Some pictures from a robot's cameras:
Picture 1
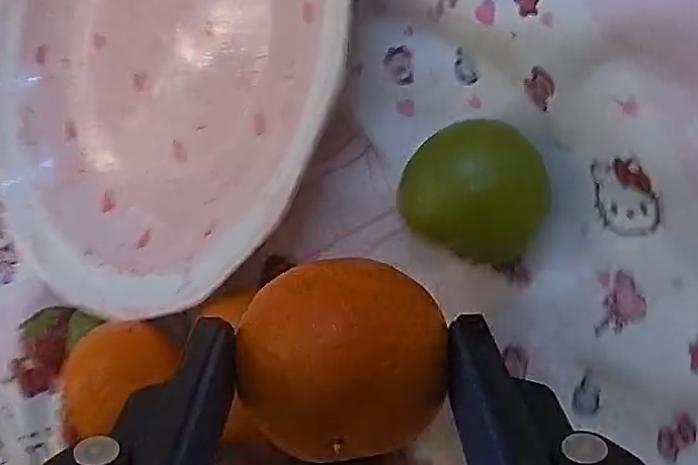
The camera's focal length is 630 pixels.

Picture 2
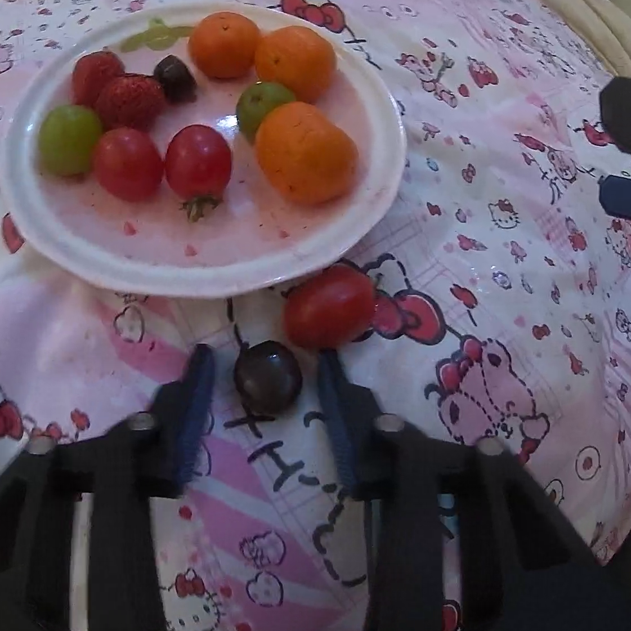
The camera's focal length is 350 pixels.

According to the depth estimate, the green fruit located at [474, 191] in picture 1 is 12.6 cm from the camera.
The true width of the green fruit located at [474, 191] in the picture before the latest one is 3.2 cm.
